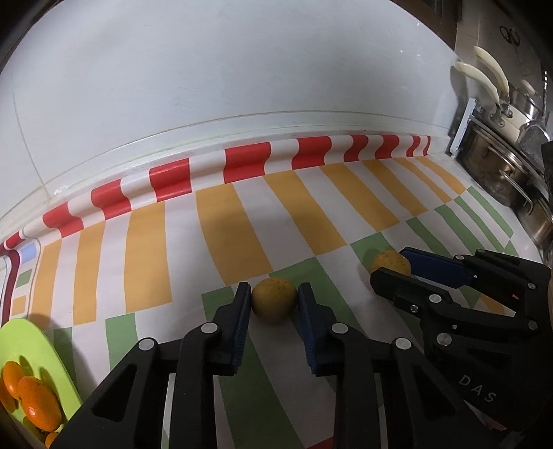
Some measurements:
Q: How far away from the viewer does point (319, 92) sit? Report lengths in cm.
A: 19.1 centimeters
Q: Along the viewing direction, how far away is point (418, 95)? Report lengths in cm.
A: 23.0 centimeters
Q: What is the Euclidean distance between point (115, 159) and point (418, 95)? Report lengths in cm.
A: 42.6 centimeters
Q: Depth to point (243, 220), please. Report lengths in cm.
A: 17.5 centimeters
